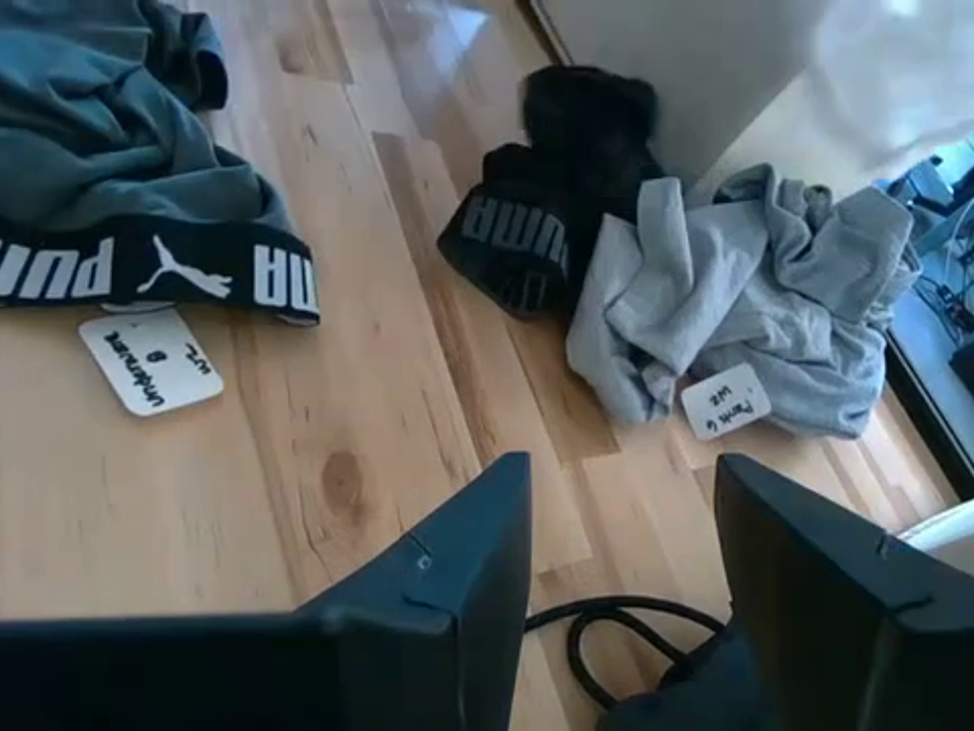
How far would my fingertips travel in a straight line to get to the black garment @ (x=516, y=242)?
From the fingertips, the distance to the black garment @ (x=516, y=242) comes to 27.5 cm.
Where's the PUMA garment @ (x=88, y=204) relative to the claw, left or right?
The side of the gripper that the PUMA garment @ (x=88, y=204) is on is the left.
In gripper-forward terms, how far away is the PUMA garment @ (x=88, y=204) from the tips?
The forward offset of the PUMA garment @ (x=88, y=204) from the gripper's fingertips along the gripper's axis is 16.7 cm.
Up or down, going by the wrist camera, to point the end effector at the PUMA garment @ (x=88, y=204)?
Judging by the wrist camera, the tool tip reaches alignment with the PUMA garment @ (x=88, y=204) by moving up.
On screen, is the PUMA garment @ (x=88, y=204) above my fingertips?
Yes.
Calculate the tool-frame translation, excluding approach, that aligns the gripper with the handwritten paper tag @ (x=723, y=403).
To line the gripper up with the handwritten paper tag @ (x=723, y=403) in its own frame, it should move 8.1 cm to the right and 10.8 cm down.
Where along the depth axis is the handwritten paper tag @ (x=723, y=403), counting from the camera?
From the viewpoint of this photo, the handwritten paper tag @ (x=723, y=403) is 40.8 cm away.
